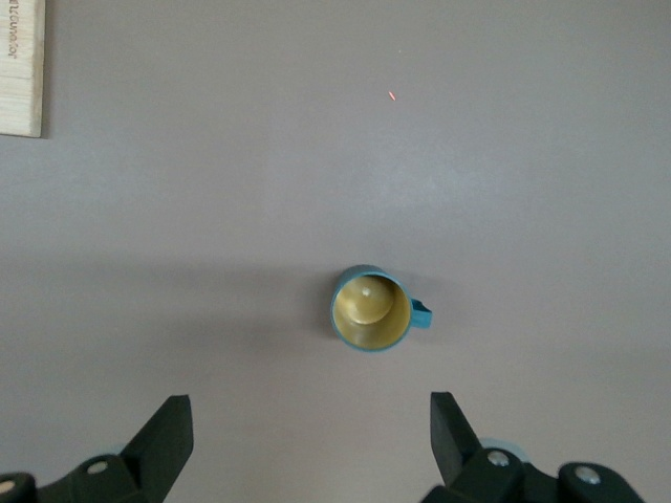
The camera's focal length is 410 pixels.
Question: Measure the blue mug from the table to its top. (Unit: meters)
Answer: 0.081 metres.

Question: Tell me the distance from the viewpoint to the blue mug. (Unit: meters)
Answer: 0.498 metres.

